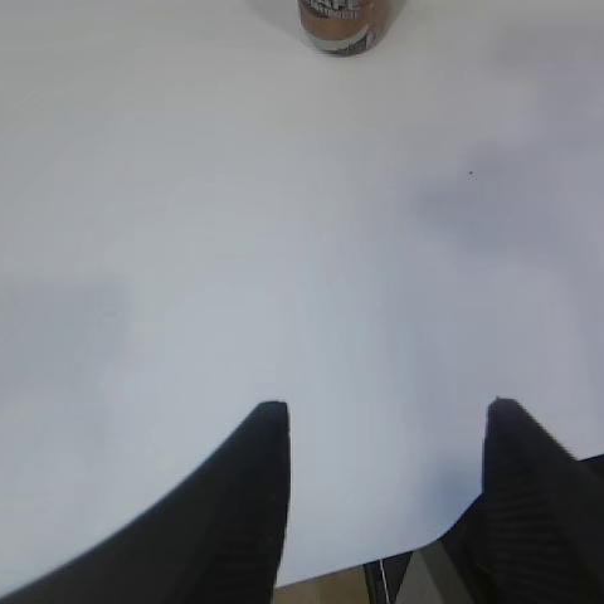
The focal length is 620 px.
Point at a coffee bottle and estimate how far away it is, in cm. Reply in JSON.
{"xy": [344, 28], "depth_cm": 37.5}
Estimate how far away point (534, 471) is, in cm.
9.1
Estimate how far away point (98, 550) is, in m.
0.071
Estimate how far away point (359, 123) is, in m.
0.406
